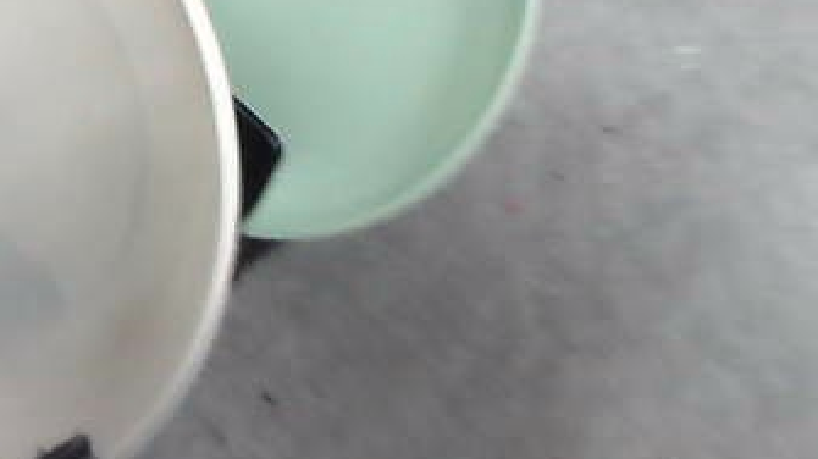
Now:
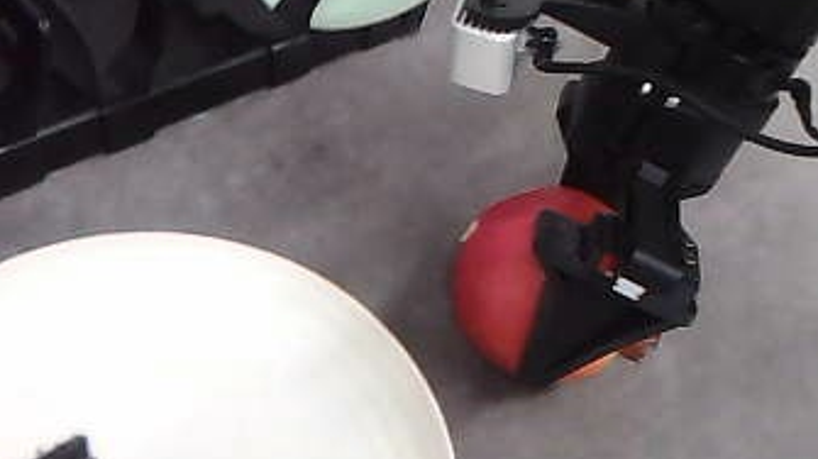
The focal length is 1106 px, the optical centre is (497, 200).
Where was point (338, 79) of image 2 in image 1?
[273, 289]
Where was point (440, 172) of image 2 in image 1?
[415, 406]
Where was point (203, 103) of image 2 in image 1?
hidden
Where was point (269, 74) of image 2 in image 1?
hidden
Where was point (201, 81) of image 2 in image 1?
hidden
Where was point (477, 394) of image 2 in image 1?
out of view
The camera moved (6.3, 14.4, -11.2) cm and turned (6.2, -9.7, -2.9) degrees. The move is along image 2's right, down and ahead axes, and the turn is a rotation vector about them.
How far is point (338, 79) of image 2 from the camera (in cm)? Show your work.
In image 1: (273, 289)
Lens distortion: small
With the camera's turn undone = (273, 289) rotated by (-6.2, 9.7, 2.9) degrees = (454, 401)
Shift in y = 401 - 79 = 322 px
Pixels from centre = 401 - 200 = 201 px
Depth = (focal length · move down - pixels from centre · move ahead) / shift = (1106 · 14.4 - 201 · (-11.2)) / 322 = (15926.4 - (-2251.2)) / 322 = 18177.6 / 322 = 56.5 cm
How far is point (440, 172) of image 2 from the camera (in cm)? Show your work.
In image 1: (415, 406)
Lens distortion: small
With the camera's turn undone = (415, 406) rotated by (-6.2, 9.7, 2.9) degrees = (589, 534)
Shift in y = 534 - 172 = 362 px
Pixels from centre = 534 - 200 = 334 px
Depth = (focal length · move down - pixels from centre · move ahead) / shift = (1106 · 14.4 - 334 · (-11.2)) / 362 = (15926.4 - (-3740.8)) / 362 = 19667.2 / 362 = 54.3 cm
